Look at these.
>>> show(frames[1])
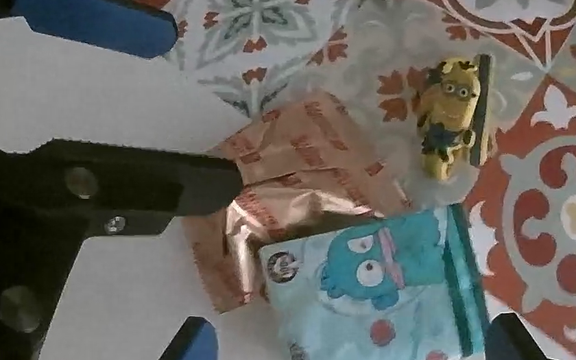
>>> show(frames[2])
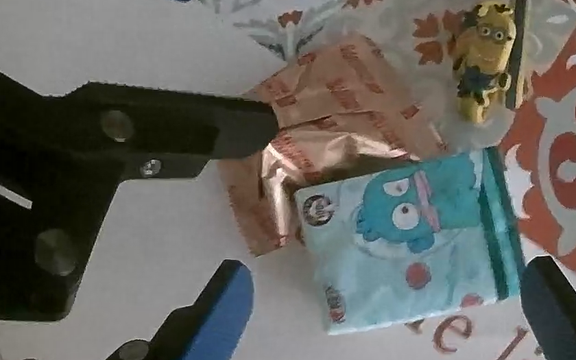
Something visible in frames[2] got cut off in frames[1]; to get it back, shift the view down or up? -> down
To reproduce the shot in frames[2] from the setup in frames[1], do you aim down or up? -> down
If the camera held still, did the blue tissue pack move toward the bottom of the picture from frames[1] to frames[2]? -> no
